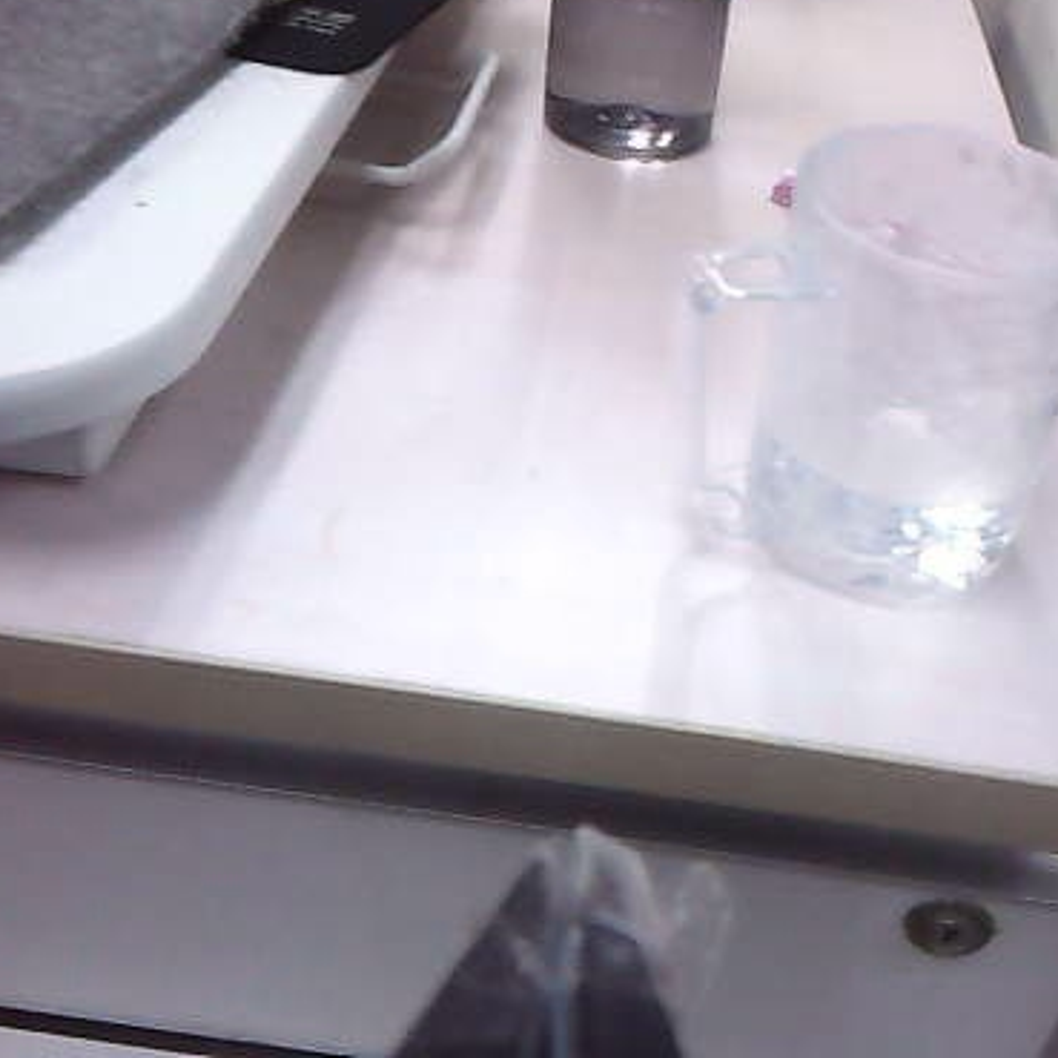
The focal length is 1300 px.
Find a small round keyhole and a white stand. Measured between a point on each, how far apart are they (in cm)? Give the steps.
Small round keyhole: pixel (950, 927), depth: about 34.8 cm
White stand: pixel (55, 302), depth: about 29.3 cm
Difference in the image plane: about 26.7 cm
Depth difference = 34.8 - 29.3 = 5.5 cm
Straight-line distance = sqrt(difference in the image plane^2 + depth difference^2) = sqrt(26.7^2 + 5.5^2) = 27.3 cm
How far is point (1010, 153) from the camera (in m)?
0.318
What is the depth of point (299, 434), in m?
0.355
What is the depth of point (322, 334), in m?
0.394
